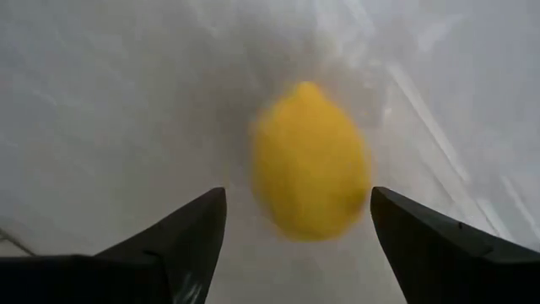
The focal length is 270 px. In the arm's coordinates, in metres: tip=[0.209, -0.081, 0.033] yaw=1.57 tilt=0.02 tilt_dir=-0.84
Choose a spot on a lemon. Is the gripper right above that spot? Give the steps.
Lemon: pixel (310, 162)
Where the gripper would land: (298, 186)
Error right in the picture ≈ 0.004 m
Error up in the picture ≈ 0.010 m
Picture right, in the arm's axes = (cos(yaw), sin(yaw)) = (cos(1.57), sin(1.57)) = (0.001, 1.000)
Picture up, in the arm's axes = (-sin(yaw), cos(yaw)) = (-1.000, 0.001)
Move = error right × picture right + error up × picture up = 0.004 × (0.001, 1.000) + 0.010 × (-1.000, 0.001) = (-0.010, 0.004) m
New position = tip + move = (0.209, -0.081) + (-0.010, 0.004) = (0.199, -0.077) m
Length of the move = √((-0.010)² + 0.004²) = 0.011 m
Lined up (within 0.02 m)? 0.011 < 0.02, so yes
